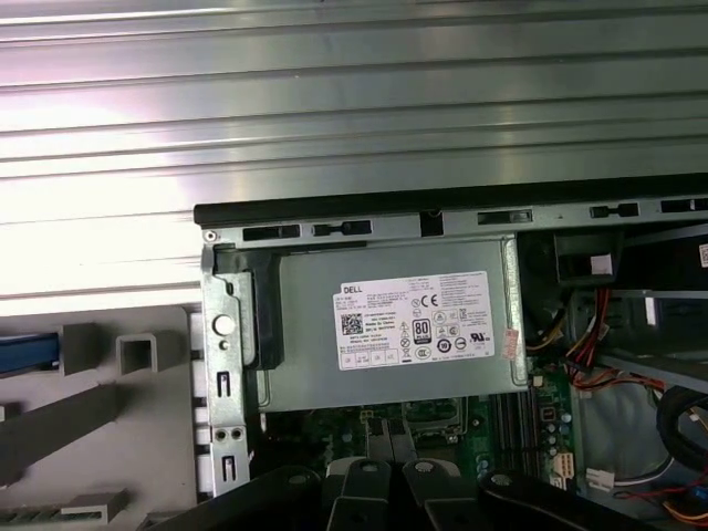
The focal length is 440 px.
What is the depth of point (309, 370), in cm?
21.3
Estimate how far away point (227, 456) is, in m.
0.196
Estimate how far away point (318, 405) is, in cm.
21.3
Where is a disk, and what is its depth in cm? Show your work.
Position in the image: (22, 352)
Opposite edges: (27, 336), (31, 370)
Size in the image = √((31 - 27)² + (370 - 336)²) = 34 px
Physical size ≈ 2.4 cm
Depth = focal length · physical size / size in the image = 440 · 2.4 / 34 = 31.1 cm
